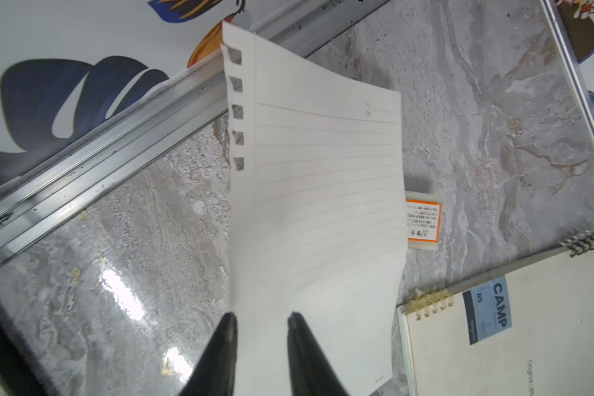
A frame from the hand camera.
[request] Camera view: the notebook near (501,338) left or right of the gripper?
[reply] right
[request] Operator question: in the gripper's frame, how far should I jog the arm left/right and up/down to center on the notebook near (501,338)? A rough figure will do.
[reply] right by 26 cm / down by 16 cm
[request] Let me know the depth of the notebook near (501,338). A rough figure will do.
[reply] about 26 cm
